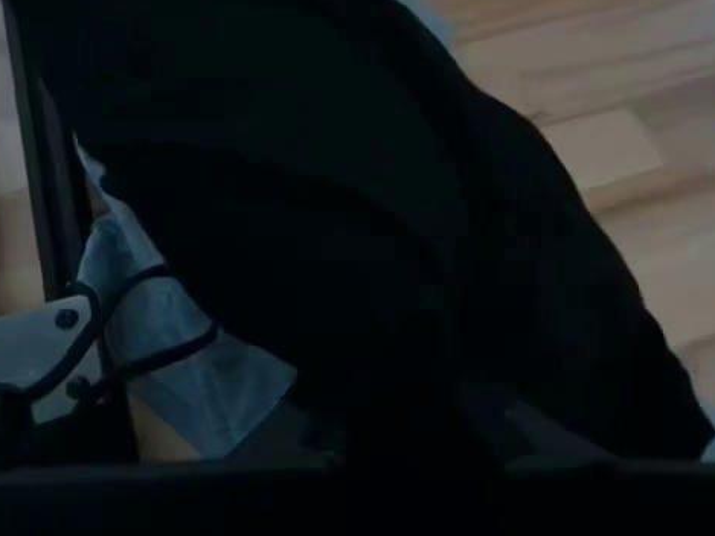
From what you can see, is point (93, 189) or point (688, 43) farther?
point (688, 43)

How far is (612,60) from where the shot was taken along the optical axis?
1.004 feet

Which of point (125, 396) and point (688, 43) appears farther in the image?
point (688, 43)

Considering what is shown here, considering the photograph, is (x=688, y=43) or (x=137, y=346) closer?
(x=137, y=346)

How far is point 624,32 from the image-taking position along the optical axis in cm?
31.4

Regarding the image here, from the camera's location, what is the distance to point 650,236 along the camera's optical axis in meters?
0.266

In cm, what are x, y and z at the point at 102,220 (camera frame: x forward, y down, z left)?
(24.1, -2.4, 12.6)

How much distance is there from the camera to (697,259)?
10.31 inches

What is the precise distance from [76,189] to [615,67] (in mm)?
317

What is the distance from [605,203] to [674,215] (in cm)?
3.8

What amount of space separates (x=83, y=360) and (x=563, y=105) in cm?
28.6

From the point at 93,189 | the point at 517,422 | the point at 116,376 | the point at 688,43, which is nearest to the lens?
the point at 517,422

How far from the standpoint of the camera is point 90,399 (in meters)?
0.200

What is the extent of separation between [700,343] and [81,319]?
0.292 meters

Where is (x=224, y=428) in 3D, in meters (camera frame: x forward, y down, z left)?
(0.214, 0.070, 0.058)

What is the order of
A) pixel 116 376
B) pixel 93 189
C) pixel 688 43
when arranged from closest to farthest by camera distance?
1. pixel 116 376
2. pixel 93 189
3. pixel 688 43

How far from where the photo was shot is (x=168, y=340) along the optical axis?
0.735 feet

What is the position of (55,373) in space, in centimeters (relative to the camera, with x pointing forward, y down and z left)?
(19.2, 4.2, 12.0)

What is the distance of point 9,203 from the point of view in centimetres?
25.1

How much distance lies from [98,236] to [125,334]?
50 millimetres

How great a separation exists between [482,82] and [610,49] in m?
0.088

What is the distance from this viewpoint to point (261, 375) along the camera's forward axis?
0.221m

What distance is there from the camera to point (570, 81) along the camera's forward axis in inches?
11.77
